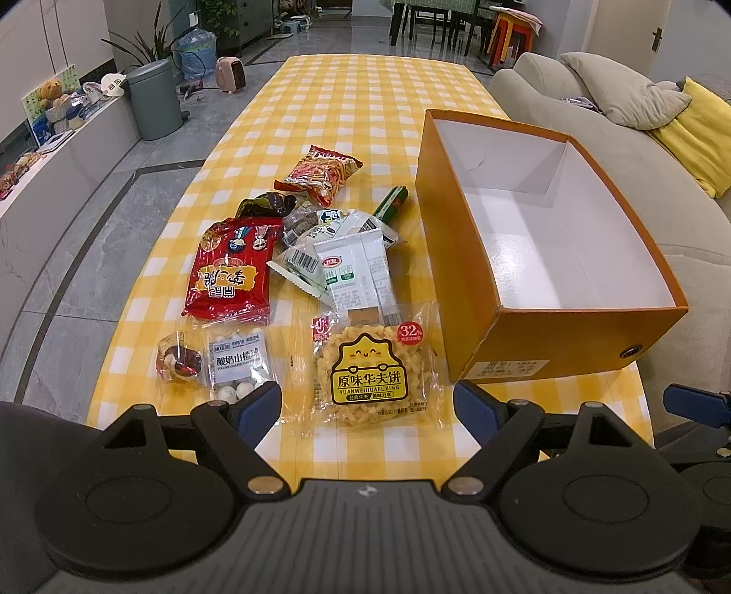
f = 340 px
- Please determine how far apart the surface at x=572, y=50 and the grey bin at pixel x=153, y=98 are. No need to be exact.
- approximately 2862 mm
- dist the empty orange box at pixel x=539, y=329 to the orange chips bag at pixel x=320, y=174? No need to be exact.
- approximately 319 mm
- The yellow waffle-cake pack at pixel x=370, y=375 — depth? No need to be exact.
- approximately 257 mm
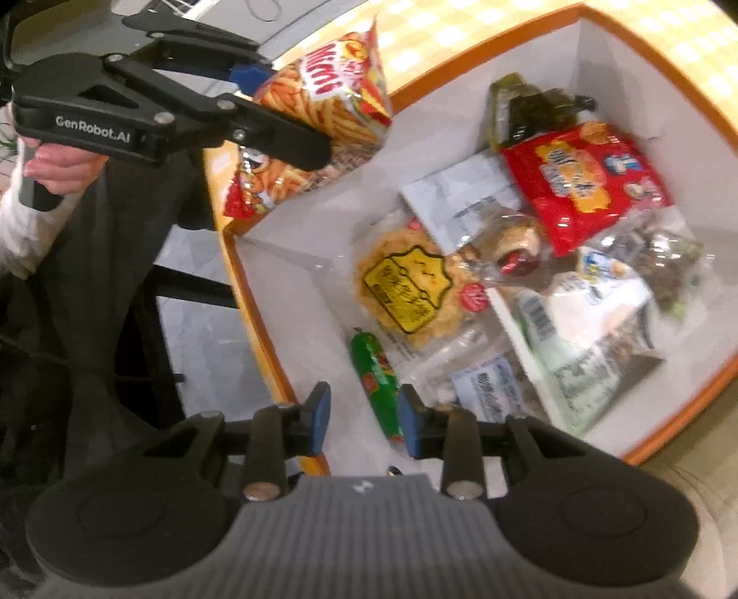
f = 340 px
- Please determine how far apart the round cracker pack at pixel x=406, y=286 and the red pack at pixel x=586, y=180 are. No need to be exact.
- approximately 150 mm
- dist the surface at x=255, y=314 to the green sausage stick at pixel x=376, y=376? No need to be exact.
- approximately 94 mm
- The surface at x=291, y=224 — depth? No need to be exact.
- approximately 220 mm
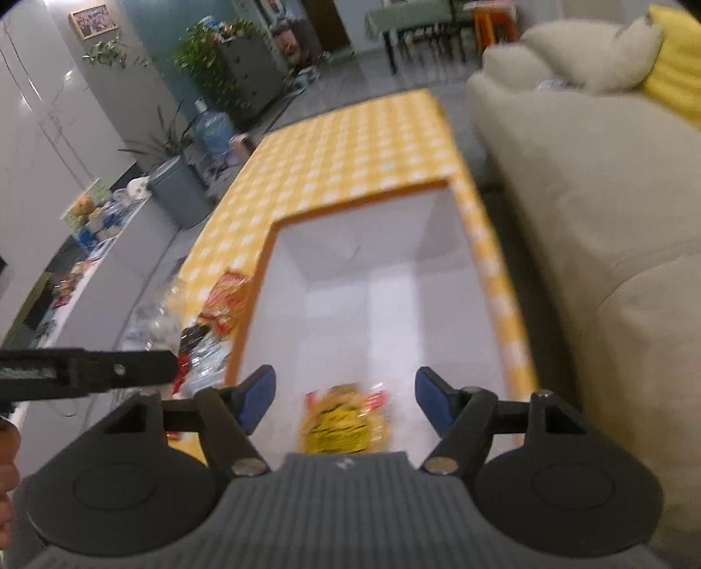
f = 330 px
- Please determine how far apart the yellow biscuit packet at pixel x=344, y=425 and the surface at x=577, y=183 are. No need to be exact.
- approximately 549 mm
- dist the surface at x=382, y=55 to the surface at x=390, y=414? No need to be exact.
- approximately 4753 mm
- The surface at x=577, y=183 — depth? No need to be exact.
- approximately 454 mm
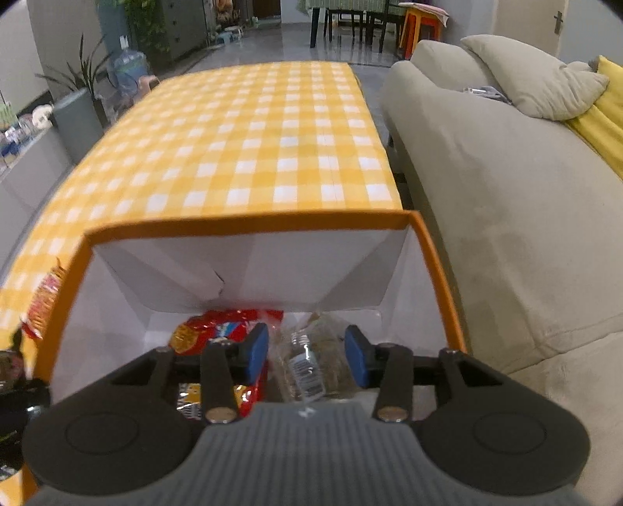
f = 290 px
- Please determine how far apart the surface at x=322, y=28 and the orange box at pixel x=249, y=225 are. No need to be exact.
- approximately 3868 mm
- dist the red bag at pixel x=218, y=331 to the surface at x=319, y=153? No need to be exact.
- approximately 289 mm
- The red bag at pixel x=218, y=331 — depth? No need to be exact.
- approximately 211 mm
